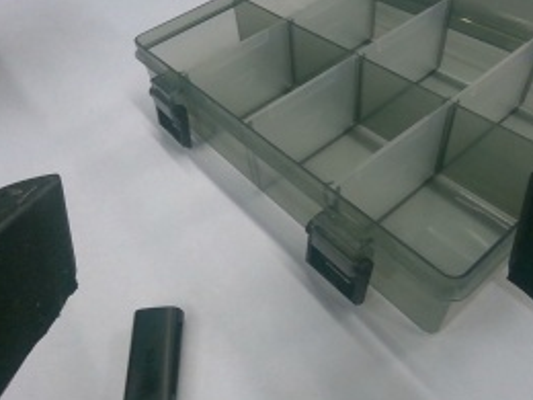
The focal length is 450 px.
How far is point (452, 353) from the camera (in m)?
0.148
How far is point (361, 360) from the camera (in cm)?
15.1
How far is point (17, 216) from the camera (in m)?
0.062
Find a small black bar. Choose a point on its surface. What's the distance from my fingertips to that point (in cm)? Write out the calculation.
Where the fingertips would meet: at (295, 222), depth ≈ 11.2 cm
Small black bar: at (152, 374), depth ≈ 14.9 cm
Ahead = object depth - fingertip depth = 14.9 - 11.2 = 3.7 cm
Right of the fingertips ≈ -4.5 cm
Down from the fingertips ≈ 5.3 cm
Straight-line distance = √(ahead² + right² + down²) = √(3.7² + (-4.5)² + 5.3²) = 7.9 cm
